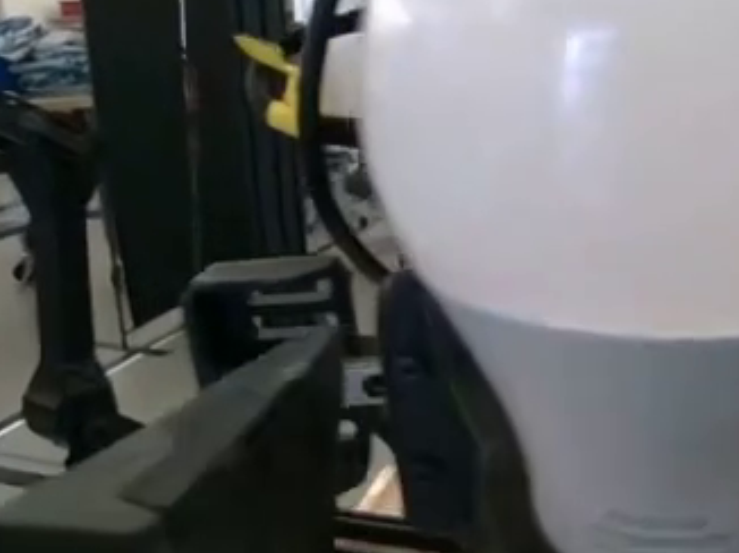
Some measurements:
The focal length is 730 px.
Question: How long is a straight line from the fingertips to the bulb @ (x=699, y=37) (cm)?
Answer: 6.6

